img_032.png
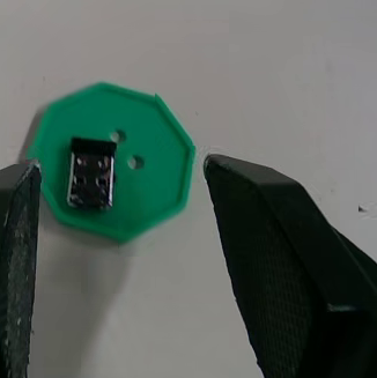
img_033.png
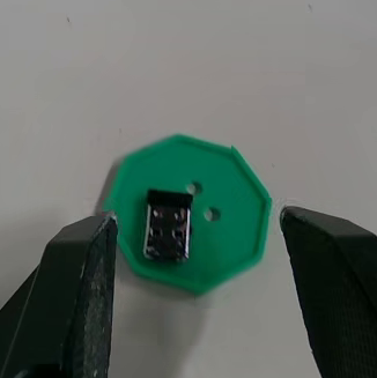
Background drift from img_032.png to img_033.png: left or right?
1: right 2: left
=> 1
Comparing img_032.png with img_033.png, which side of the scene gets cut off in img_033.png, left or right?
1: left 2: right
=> 2
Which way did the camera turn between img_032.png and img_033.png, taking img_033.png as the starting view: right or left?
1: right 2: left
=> 1
